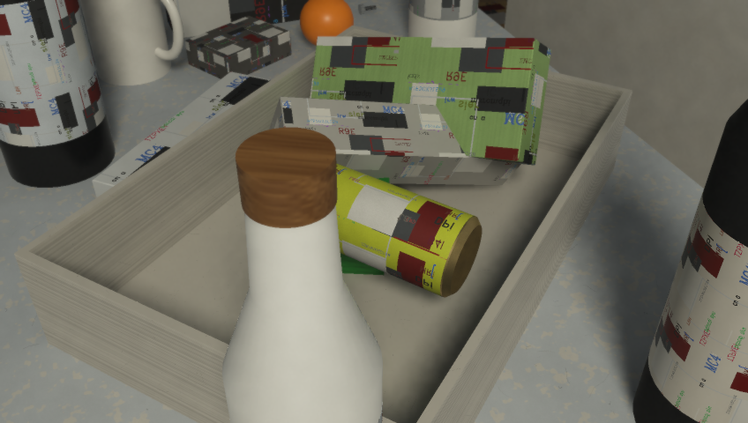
[request] What's the range from the camera to the box at (238, 48)?
[reply] Close to 75.6 cm.
[request] How much deeper does the spot at pixel (608, 34) sit in the image than the can at (405, 233)?
[reply] The spot at pixel (608, 34) sits 55.3 cm further back.
[request] Checking: how far is the spot at pixel (282, 347) from my camera right now?
[reply] Somewhere near 24.3 cm.
[request] Depth check: which is nearer the camera, the spot at pixel (717, 193) or the spot at pixel (97, 1)?
[reply] The spot at pixel (717, 193) sits closer.
[request] how far away is the spot at pixel (464, 316) from the camera in this shot
[reply] I'd estimate 48.4 cm.
[request] Please report the distance between the lens and the spot at pixel (392, 313).
[reply] The depth is 48.6 cm.
[request] Estimate how far the box at (238, 48) lies from the spot at pixel (717, 193) in the physical scene.
[reply] I get 54.6 cm.
